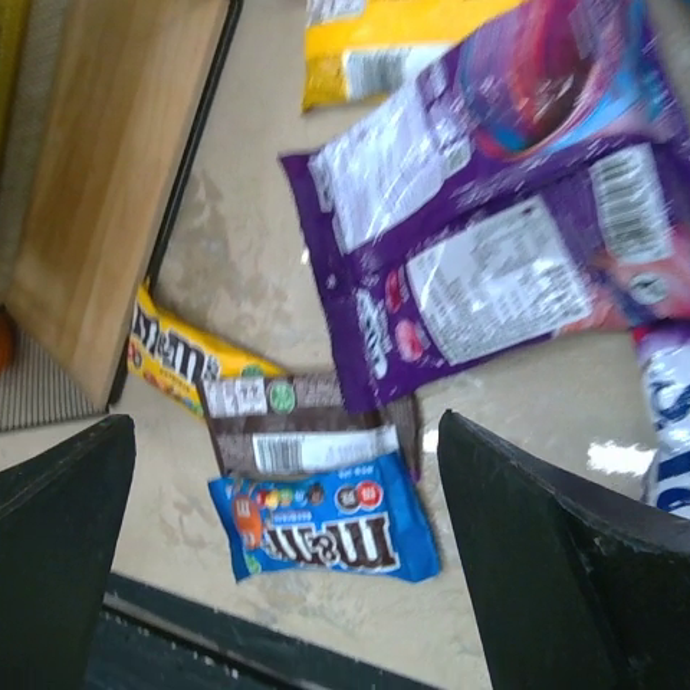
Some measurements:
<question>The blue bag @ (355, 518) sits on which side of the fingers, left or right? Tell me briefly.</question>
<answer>Right!</answer>
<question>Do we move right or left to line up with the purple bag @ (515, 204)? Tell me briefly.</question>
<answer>Right!</answer>
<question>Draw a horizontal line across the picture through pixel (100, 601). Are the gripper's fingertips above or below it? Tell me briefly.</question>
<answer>In the picture, the gripper's fingertips are above pixel (100, 601).</answer>
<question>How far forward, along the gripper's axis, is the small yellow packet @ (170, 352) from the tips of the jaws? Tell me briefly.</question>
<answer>The small yellow packet @ (170, 352): 14.6 centimeters.</answer>
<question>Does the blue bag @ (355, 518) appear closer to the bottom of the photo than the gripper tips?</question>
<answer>Yes.</answer>
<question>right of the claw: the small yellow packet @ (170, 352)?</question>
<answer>No</answer>
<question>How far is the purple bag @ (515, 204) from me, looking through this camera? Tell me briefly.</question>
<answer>I'd estimate 21.0 centimeters.</answer>
